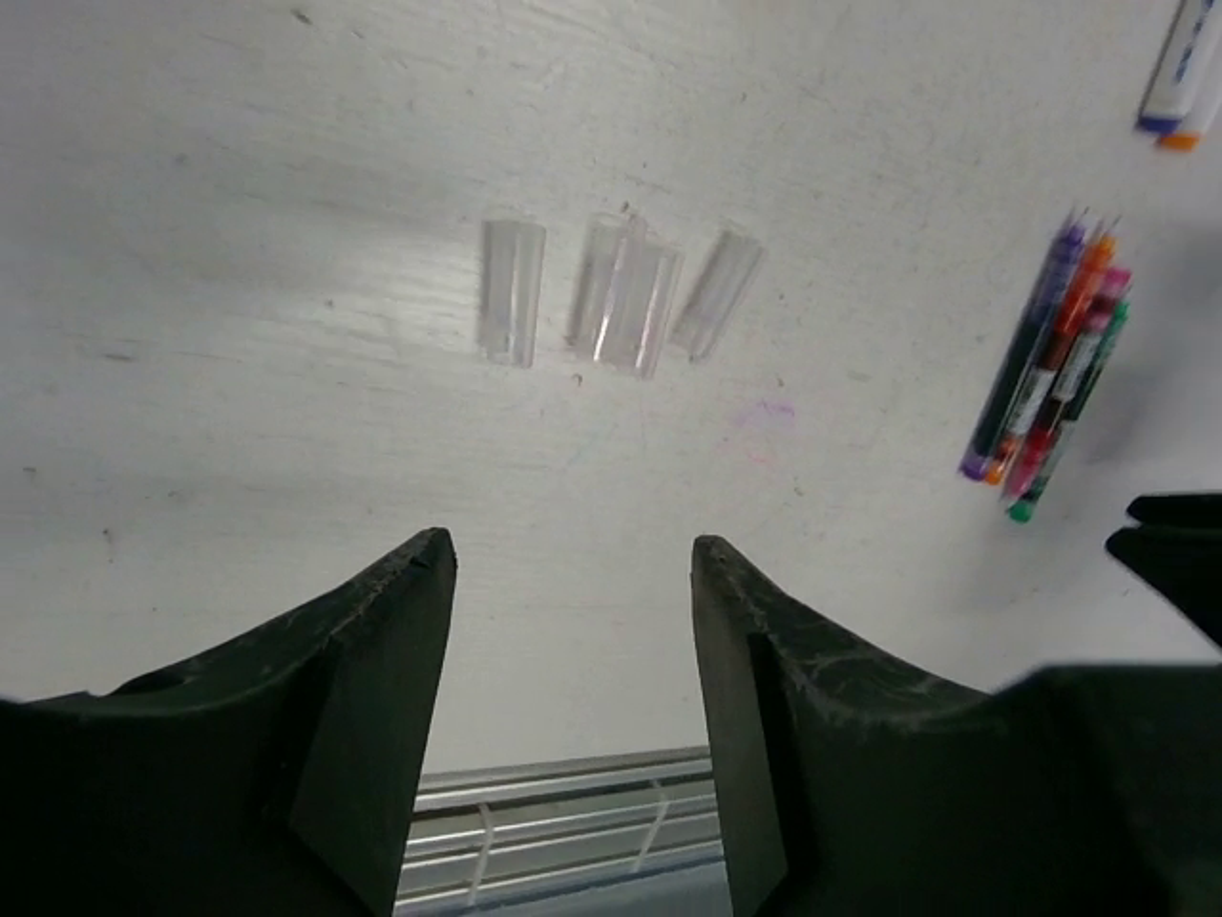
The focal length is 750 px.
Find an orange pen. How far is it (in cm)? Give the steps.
Location: (1072, 314)
Edge pixels: (989, 484), (1115, 222)
Apparent size = sqrt((1115 - 989)**2 + (484 - 222)**2) = 291 px
Real size ~ 12.0 cm
Distance = focal length * real size / apparent size = 750 * 12.0 / 291 = 30.9 cm
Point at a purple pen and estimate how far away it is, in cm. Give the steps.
Location: (1062, 258)
Edge pixels: (970, 478), (1081, 216)
Apparent size = sqrt((1081 - 970)**2 + (478 - 216)**2) = 285 px
Real size ~ 11.8 cm
Distance = focal length * real size / apparent size = 750 * 11.8 / 285 = 31.1 cm
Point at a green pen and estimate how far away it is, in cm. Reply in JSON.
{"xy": [1024, 507], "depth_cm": 37.5}
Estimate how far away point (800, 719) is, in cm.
7.0
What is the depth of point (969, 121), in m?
0.25
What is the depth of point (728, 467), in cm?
29.1
